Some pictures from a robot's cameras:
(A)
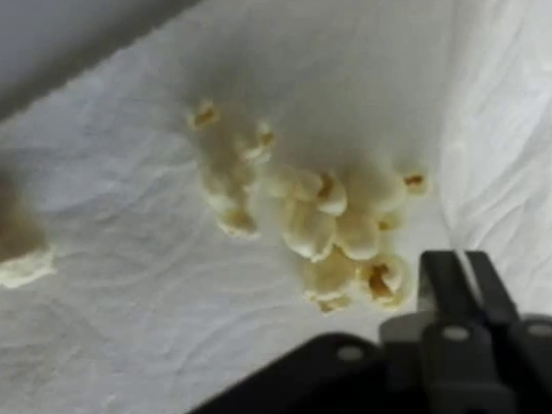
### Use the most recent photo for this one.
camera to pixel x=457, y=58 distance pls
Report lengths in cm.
Depth: 19 centimetres.

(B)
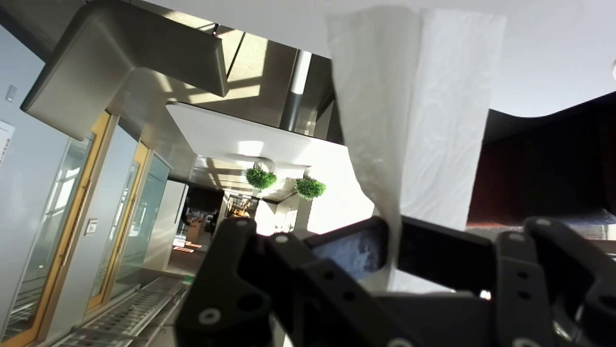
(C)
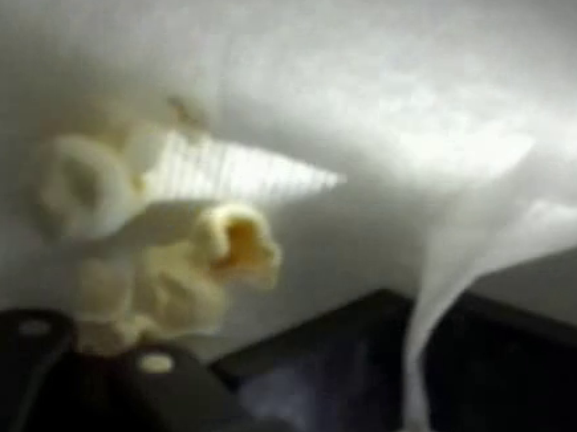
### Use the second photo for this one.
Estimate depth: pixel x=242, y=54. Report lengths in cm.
The depth is 220 centimetres.

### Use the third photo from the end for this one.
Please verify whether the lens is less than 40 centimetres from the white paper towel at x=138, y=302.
yes

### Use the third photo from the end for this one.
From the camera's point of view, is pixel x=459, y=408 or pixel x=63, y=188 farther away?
Farther: pixel x=63, y=188

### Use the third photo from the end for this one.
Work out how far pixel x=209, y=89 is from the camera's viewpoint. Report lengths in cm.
Maybe 17 centimetres.

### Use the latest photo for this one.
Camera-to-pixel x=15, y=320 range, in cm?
Maybe 13 centimetres.

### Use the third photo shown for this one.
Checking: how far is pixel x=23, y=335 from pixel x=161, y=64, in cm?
It comes to 4 centimetres.

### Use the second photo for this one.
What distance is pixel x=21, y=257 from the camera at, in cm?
The camera is 298 centimetres from pixel x=21, y=257.

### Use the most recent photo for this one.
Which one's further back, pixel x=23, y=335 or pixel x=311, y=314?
Pixel x=311, y=314 is further.

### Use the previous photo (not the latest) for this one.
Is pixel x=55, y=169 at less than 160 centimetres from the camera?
no

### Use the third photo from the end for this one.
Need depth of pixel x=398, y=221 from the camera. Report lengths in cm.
Around 20 centimetres.

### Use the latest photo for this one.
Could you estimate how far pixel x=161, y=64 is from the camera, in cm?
About 13 centimetres from the camera.

